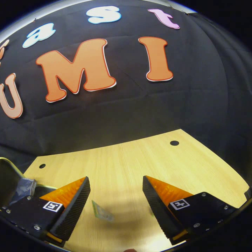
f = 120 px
What is the true 3D distance from pixel (40,111) to pixel (88,75)? 34.8 centimeters
Find the depth of pixel (125,185). 39.0 centimeters
Quick one: depth of pixel (48,140)? 58.1 centimeters
I'm checking: pixel (79,187) further than 6.2 centimeters from the camera? yes
I'd like the distance from the camera to pixel (187,123). 71.0 centimeters
I'd like the distance from the camera to pixel (88,75). 45.8 centimeters
